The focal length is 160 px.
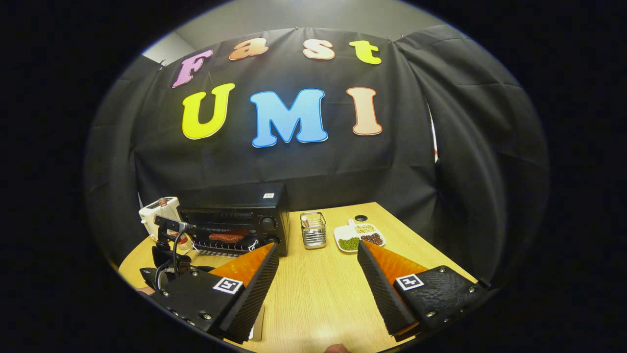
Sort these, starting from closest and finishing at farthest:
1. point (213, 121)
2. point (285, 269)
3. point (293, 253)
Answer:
point (285, 269) → point (293, 253) → point (213, 121)

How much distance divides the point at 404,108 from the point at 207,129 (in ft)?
3.40

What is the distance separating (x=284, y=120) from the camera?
65.0cm

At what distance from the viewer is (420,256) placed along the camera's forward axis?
316 mm

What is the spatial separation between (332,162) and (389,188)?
0.34 m

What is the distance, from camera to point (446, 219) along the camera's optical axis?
639 mm

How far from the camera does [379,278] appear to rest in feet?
0.25

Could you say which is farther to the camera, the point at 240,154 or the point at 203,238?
the point at 240,154

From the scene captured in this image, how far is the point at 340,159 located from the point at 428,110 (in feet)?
2.25

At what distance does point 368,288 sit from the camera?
25.8 cm

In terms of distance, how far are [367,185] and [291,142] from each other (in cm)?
42.8

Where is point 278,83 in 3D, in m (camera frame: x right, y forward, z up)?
(-0.175, 0.612, 0.525)

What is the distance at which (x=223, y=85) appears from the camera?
0.58 metres

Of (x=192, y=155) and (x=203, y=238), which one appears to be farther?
(x=192, y=155)

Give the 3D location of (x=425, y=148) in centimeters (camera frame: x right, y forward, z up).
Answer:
(62.8, 72.0, 20.0)

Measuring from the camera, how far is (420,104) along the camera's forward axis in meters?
0.67

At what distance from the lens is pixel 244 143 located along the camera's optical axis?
0.66 meters

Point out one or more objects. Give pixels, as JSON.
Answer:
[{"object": "oven", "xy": [235, 220]}]
